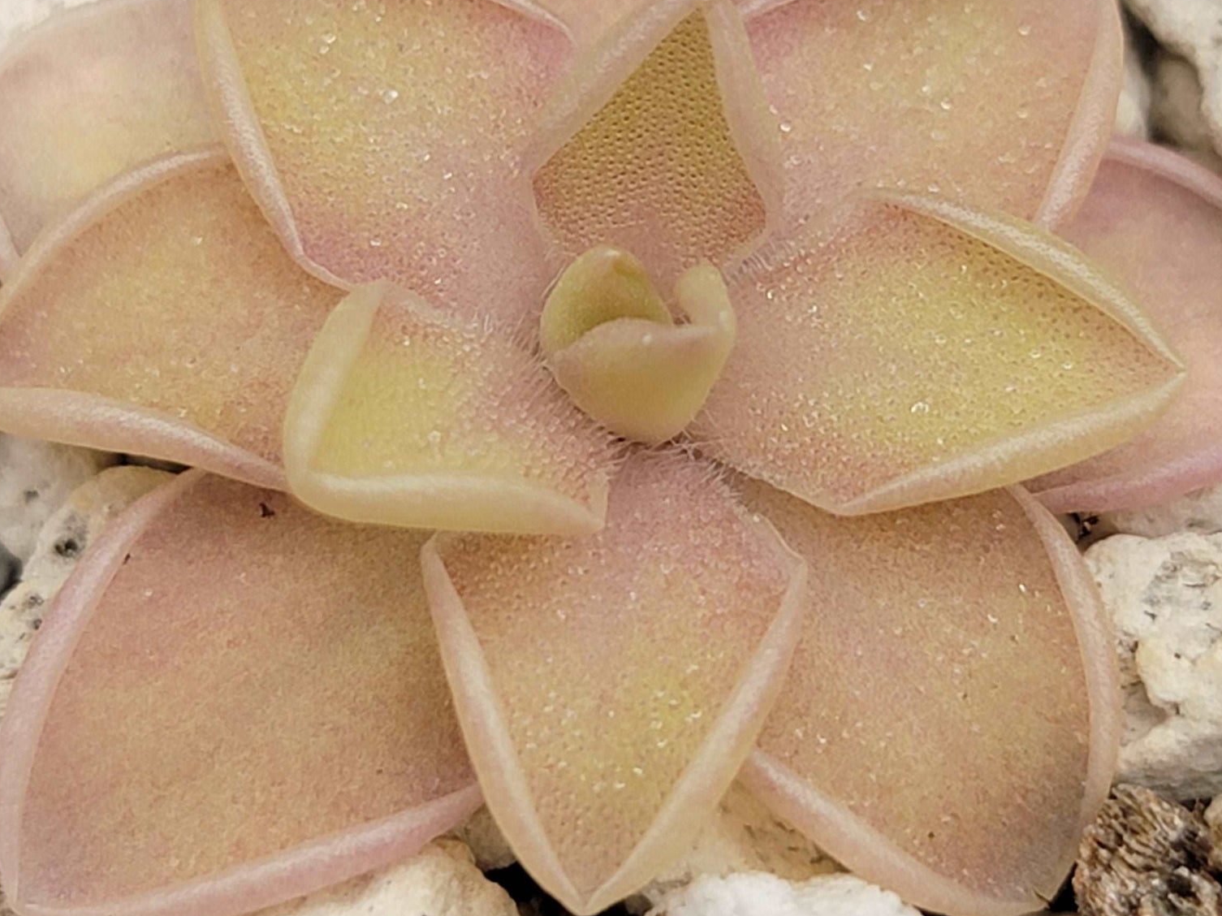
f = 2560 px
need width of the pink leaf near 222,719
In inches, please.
0.5 inches.
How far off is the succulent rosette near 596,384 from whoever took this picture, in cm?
7.2 centimeters.
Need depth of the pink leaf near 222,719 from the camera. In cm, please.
7.1 centimeters.
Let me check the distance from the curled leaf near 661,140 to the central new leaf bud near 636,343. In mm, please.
8 millimeters.
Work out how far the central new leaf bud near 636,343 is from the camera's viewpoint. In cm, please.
7.0 centimeters.
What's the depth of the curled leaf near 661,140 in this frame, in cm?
7.5 centimeters.
